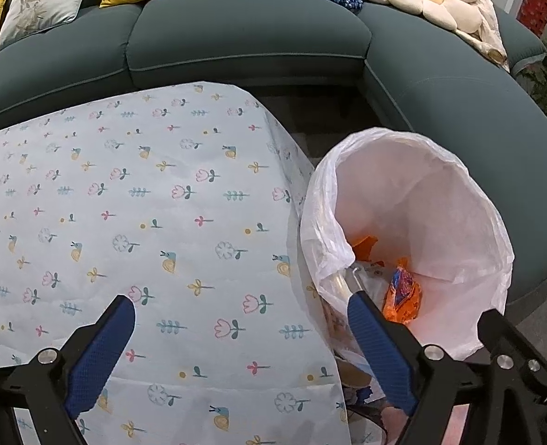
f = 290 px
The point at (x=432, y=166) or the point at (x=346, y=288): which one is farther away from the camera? Depth comparison of the point at (x=432, y=166) and the point at (x=346, y=288): the farther is the point at (x=432, y=166).
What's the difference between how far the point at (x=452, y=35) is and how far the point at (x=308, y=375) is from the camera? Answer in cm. The extra depth of the point at (x=452, y=35) over the point at (x=308, y=375) is 52.8 centimetres.
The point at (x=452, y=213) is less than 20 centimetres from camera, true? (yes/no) No.
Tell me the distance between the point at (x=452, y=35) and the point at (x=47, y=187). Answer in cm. The segment joining the point at (x=452, y=35) and the point at (x=47, y=187) has a length of 122.7 centimetres.
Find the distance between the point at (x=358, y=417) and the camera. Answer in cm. Seen from the camera, the point at (x=358, y=417) lies at a depth of 26.8 centimetres.
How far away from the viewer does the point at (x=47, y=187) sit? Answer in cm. Along the camera's viewing axis, the point at (x=47, y=187) is 25.6 centimetres out.
